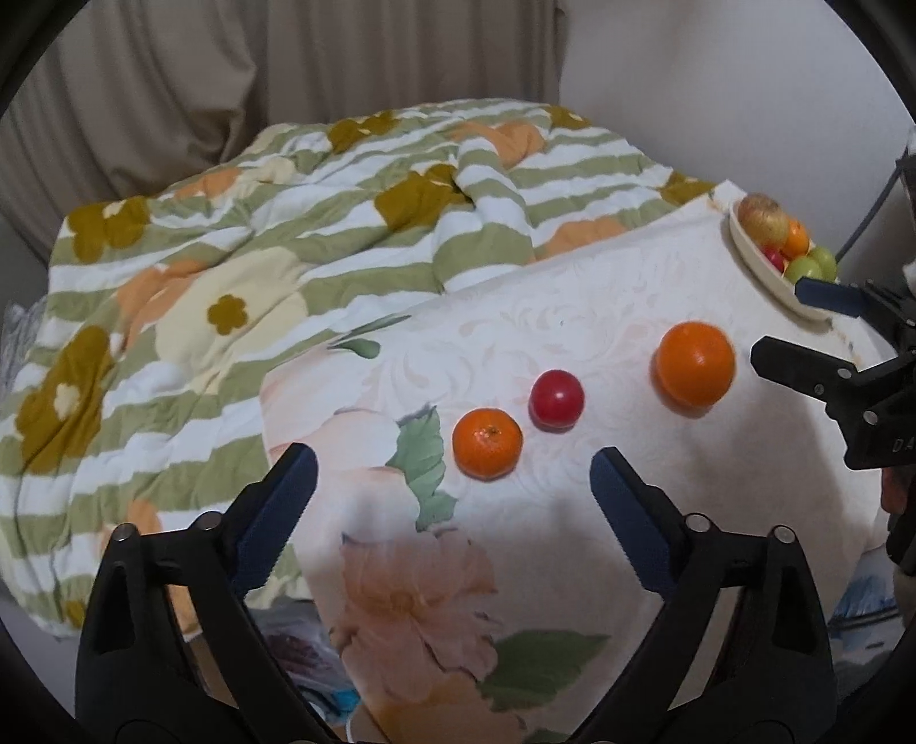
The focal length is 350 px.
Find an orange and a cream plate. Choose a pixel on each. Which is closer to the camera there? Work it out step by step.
Orange: at (488, 435), depth ≈ 16.4 cm
Cream plate: at (745, 244), depth ≈ 26.2 cm
Depths: 16.4 < 26.2
Answer: orange
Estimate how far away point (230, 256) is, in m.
0.57
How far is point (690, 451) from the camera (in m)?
0.18
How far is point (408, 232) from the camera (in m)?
0.57
